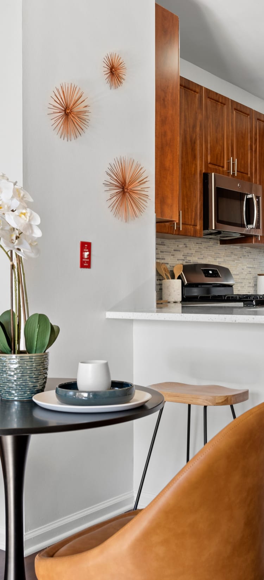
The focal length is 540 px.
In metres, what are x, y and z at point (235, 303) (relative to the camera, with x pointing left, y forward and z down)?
(-0.70, 3.71, 0.09)

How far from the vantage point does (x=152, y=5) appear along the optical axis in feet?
9.88

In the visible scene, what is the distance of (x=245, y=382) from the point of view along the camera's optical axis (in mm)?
2424

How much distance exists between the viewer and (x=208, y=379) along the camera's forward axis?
255 centimetres

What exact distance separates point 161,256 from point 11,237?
9.36ft

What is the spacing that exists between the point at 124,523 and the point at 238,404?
4.02 feet

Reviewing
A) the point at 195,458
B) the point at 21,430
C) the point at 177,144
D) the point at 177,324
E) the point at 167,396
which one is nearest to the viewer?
the point at 195,458

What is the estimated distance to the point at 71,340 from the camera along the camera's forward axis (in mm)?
2498

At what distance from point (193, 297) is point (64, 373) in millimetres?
1942

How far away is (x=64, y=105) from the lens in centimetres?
246

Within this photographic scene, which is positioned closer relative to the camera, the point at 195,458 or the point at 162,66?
the point at 195,458

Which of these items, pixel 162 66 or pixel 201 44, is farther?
pixel 201 44

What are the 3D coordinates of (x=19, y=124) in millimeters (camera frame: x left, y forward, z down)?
(468, 2275, -692)

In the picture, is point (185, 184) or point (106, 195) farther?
point (185, 184)

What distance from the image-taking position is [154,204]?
3.04 meters

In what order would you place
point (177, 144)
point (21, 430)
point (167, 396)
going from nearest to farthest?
1. point (21, 430)
2. point (167, 396)
3. point (177, 144)

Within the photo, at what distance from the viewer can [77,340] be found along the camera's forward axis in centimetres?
253

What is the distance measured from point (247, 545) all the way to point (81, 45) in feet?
7.49

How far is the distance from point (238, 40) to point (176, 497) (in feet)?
11.9

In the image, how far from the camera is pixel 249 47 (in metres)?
3.94

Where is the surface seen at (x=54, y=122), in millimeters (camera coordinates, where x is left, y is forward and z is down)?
(347, 2422, -746)

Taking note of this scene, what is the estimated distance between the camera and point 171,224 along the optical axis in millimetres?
3721

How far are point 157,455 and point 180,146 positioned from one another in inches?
83.7
